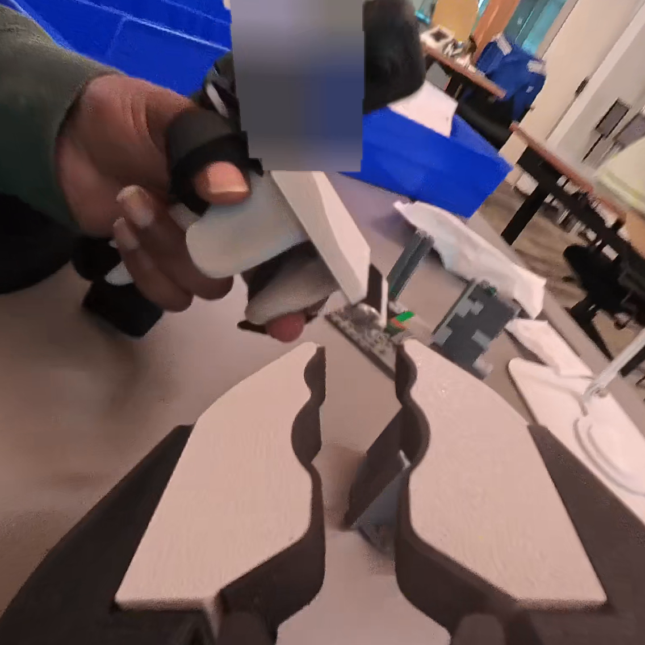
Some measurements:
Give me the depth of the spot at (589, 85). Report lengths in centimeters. 468.7 centimeters
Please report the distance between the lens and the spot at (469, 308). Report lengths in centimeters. 38.8 centimeters
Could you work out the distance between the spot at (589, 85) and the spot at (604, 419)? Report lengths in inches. 214.3 inches
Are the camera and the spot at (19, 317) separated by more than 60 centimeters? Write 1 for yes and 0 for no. 0
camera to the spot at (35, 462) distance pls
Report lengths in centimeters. 20.3 centimeters
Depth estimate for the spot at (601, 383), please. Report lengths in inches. 17.4 inches
